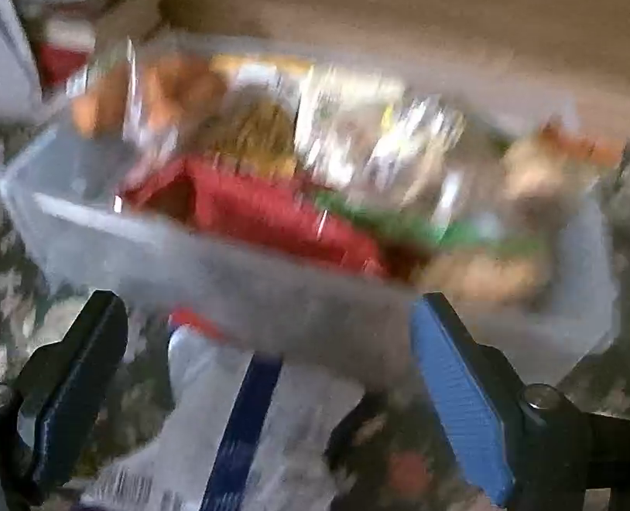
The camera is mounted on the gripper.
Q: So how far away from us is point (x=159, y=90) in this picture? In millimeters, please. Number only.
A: 200
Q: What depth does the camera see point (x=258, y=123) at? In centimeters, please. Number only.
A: 23.1
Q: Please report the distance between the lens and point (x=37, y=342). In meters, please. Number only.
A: 0.213
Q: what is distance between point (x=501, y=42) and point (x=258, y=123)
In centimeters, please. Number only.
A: 18.7
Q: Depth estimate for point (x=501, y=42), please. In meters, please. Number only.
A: 0.290
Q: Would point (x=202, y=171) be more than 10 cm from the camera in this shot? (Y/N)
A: Y.
